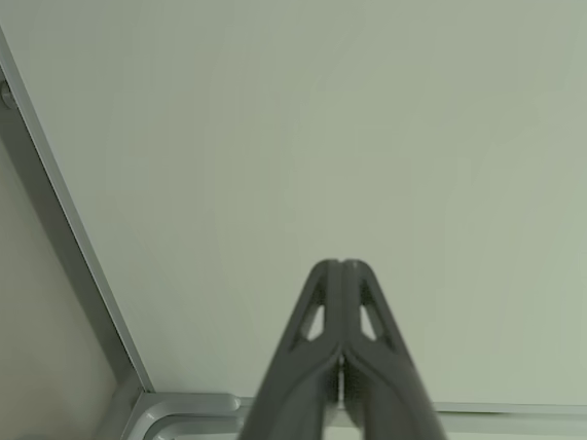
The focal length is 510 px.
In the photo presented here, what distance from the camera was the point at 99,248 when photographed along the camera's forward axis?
73.8 centimetres

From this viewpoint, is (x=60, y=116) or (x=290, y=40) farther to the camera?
(x=60, y=116)

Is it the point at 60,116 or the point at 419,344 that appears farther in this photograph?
the point at 419,344

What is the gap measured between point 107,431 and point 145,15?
0.715 m

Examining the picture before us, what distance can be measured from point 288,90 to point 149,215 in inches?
10.39

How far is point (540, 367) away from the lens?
2.456 feet

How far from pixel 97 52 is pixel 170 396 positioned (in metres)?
0.600

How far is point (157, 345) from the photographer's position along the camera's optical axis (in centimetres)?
83.5

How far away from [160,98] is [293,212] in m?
0.211

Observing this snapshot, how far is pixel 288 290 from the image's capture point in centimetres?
73.4

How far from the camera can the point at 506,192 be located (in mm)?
595

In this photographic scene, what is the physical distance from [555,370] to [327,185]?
47.6 centimetres

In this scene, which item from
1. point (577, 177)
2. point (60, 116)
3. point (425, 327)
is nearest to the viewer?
point (577, 177)

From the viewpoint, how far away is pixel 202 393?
89.1 cm

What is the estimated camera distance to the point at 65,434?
2.579ft

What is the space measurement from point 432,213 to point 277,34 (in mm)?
283

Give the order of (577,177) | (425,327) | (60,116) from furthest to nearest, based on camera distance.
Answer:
(425,327), (60,116), (577,177)

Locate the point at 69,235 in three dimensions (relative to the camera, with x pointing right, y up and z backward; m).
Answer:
(-0.355, -0.025, -0.822)

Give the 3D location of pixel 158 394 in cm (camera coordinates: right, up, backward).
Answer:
(-24.2, -31.6, -90.8)

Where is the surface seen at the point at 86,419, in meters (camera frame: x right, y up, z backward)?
(-0.347, -0.337, -0.845)

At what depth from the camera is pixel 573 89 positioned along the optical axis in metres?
0.518

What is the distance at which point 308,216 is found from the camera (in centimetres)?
66.1

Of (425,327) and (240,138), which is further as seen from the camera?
(425,327)
